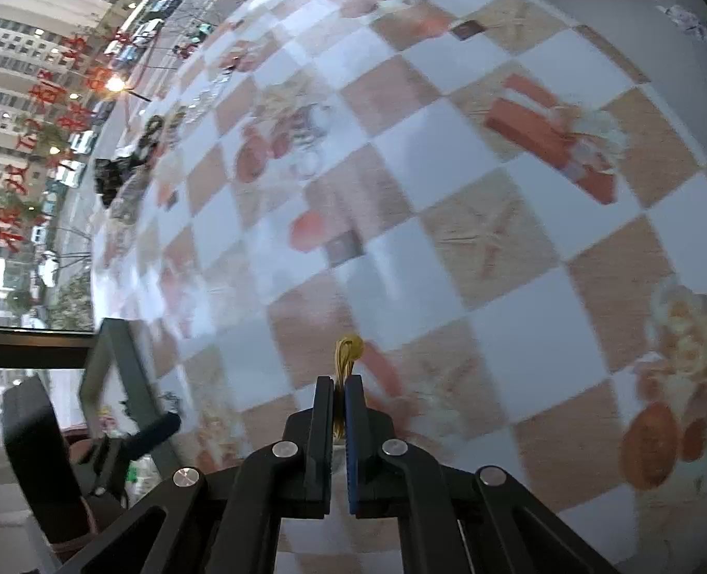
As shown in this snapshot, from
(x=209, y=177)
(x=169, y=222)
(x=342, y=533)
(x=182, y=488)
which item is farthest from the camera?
(x=169, y=222)

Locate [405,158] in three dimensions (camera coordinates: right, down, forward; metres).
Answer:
(0.035, -0.084, 0.195)

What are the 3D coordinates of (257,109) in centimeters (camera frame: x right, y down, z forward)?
(-9.3, -18.0, 27.4)

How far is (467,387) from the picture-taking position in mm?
161

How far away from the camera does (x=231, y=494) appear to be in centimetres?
5.7

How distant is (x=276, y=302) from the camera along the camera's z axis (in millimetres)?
229

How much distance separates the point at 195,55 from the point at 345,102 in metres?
0.408

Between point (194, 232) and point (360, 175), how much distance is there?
0.186 meters

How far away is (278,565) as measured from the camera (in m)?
0.198

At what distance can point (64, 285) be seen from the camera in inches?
136.87

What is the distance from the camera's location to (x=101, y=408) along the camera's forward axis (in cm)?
37.3

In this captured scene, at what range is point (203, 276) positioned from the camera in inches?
10.85

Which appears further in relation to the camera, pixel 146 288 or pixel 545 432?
pixel 146 288

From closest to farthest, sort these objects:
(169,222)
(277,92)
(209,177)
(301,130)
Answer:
(301,130), (277,92), (209,177), (169,222)

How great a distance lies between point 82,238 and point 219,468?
17.351ft

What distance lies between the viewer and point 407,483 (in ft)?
0.210

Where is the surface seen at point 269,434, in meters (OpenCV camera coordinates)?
(-0.063, 0.112, 0.218)

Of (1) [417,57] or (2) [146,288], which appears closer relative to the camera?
(1) [417,57]

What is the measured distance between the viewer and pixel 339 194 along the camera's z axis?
215 mm

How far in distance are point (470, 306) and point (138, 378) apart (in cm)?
36.0

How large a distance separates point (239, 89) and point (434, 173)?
0.262m

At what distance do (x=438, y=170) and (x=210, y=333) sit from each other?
22.6cm

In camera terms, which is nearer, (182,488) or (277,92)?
(182,488)
